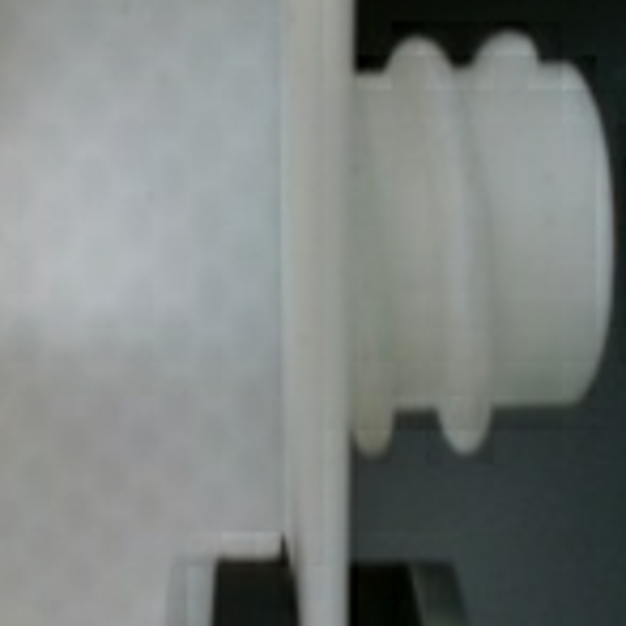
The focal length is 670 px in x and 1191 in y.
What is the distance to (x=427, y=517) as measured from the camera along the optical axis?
0.410ft

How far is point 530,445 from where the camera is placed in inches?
4.87

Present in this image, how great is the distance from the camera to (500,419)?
12.2cm

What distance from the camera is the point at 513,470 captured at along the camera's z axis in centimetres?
12.4

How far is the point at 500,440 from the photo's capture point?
123 mm

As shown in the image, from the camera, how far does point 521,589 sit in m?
0.13
